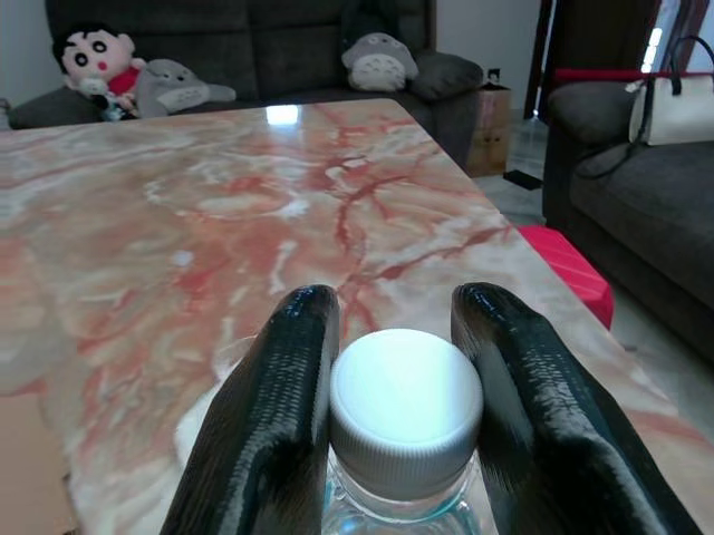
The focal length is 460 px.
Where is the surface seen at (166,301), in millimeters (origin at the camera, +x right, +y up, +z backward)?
(-137, -25, -315)

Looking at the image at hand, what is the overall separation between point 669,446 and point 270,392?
0.762ft

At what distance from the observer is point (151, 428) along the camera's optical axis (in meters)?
0.227

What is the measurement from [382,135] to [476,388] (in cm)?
56.8

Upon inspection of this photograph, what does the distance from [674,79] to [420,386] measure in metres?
1.510

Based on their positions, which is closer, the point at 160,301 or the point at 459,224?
the point at 160,301

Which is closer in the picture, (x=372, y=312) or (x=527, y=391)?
(x=527, y=391)

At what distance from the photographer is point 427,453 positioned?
0.228 feet

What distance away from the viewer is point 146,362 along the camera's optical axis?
0.265 metres

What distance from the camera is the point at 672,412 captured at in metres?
0.229

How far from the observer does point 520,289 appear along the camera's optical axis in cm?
31.6

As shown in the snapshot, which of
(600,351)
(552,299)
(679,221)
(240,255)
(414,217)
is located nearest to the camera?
(600,351)

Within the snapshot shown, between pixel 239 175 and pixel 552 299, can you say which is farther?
pixel 239 175

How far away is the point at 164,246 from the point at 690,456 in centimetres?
37.8

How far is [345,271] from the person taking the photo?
1.111ft

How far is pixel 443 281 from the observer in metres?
0.326

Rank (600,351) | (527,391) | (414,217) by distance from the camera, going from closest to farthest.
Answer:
(527,391) < (600,351) < (414,217)

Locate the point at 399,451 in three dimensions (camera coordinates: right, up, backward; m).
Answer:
(0.006, -0.029, -0.069)

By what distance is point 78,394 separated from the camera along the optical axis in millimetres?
247

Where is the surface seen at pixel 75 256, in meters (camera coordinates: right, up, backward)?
(-0.238, 0.008, -0.370)

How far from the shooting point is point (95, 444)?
22.1 cm

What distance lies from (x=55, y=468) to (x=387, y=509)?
19.8 cm

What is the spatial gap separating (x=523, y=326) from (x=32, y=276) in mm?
393
